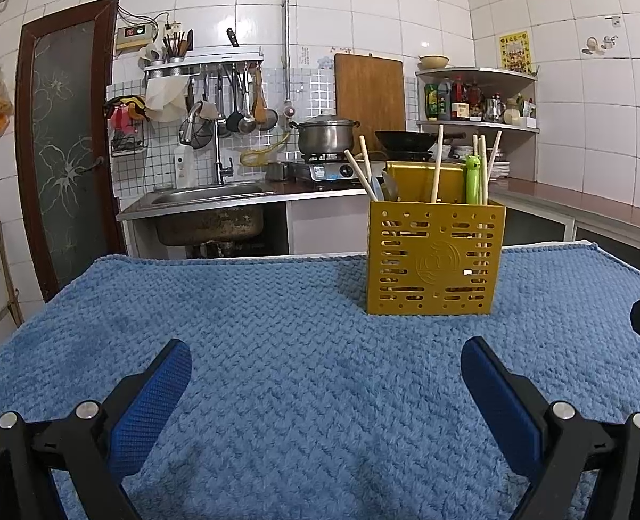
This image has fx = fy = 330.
Q: Range to the spot at pixel [205, 175]?
A: Roughly 155.2 centimetres from the viewpoint.
Q: Report the depth value at the spot at pixel [55, 258].
A: Maybe 144.7 centimetres.
Q: depth of the spot at pixel [500, 180]
A: Roughly 158.3 centimetres.
Q: The blue towel @ [271, 390] is less than 46 centimetres from camera, true? (yes/no)
A: yes
